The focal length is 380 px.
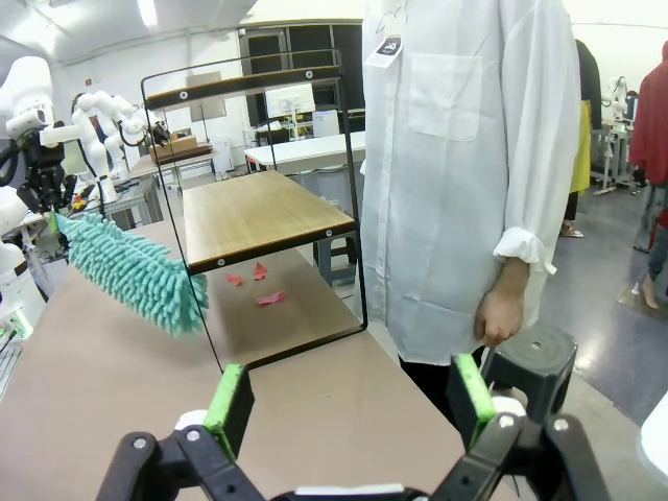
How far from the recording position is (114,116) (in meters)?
2.025

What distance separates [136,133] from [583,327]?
9.331ft

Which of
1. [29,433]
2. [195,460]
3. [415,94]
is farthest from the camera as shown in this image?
[415,94]

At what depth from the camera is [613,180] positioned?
3206mm

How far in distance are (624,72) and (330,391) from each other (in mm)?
5851

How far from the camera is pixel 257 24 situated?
5.222 metres

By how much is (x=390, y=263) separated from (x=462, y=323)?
0.169 meters

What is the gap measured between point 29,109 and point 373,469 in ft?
2.397

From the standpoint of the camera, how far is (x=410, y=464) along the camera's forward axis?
12.47 inches

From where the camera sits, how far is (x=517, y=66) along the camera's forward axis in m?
0.406

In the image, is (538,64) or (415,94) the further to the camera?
(415,94)

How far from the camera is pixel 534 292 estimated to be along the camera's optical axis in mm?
526

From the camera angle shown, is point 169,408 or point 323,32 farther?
point 323,32

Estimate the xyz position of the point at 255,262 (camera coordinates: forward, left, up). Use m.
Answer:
(0.756, 0.161, -0.004)

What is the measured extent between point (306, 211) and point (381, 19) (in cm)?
37.9

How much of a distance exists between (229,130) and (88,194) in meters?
3.943

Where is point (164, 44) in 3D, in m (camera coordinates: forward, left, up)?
(4.785, 2.661, 3.386)

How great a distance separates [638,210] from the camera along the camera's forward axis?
9.103 ft

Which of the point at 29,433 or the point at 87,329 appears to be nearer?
the point at 29,433

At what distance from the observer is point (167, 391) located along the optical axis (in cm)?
43.4

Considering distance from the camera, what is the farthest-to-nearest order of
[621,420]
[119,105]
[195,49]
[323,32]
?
[323,32], [195,49], [119,105], [621,420]

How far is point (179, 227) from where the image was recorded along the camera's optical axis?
1.034 m

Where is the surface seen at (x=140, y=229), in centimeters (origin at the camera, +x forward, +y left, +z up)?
(106.3, 60.4, 9.7)
